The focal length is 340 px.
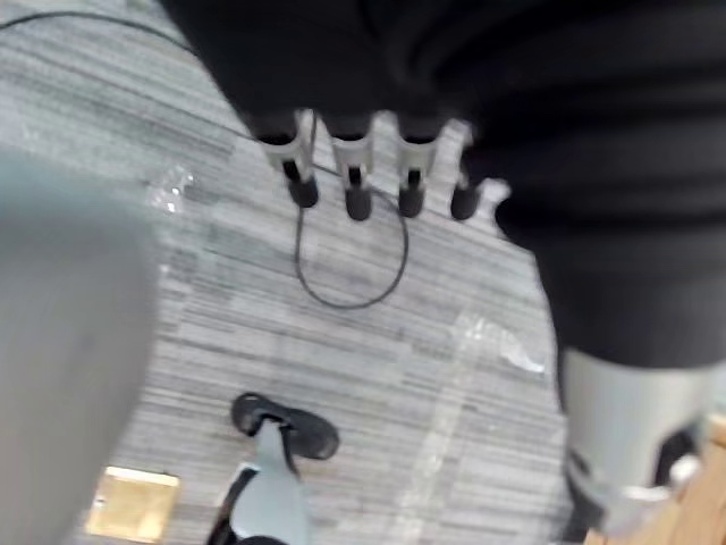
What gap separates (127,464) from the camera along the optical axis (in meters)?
0.491

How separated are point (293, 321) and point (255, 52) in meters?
0.495

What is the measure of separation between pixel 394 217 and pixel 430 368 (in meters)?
0.273

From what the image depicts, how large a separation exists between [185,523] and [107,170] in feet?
1.714

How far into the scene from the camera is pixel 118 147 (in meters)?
0.451

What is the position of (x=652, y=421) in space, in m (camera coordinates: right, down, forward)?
(0.042, 0.021, 0.052)

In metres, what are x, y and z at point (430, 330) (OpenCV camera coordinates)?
(0.101, 0.085, 0.602)

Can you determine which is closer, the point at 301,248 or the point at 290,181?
the point at 290,181

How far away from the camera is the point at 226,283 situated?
1.660 ft

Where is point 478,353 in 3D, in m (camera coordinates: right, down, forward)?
(0.194, 0.131, 0.632)

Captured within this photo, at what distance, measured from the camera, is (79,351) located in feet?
0.447

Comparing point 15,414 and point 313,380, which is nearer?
point 15,414

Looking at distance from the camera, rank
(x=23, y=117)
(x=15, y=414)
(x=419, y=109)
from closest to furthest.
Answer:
(x=419, y=109), (x=15, y=414), (x=23, y=117)

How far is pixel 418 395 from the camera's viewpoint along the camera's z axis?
1.989 ft

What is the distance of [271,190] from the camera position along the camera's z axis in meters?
0.510

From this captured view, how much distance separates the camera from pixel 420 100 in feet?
0.244

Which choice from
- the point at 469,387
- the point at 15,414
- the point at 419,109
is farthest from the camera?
the point at 469,387

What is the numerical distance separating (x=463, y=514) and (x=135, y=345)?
0.692m

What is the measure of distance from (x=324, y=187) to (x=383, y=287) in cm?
18.7

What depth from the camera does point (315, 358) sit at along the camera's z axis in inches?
21.75

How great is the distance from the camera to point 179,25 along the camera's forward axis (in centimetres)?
6.0

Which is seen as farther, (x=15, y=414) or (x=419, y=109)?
(x=15, y=414)

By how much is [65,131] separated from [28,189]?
0.407m
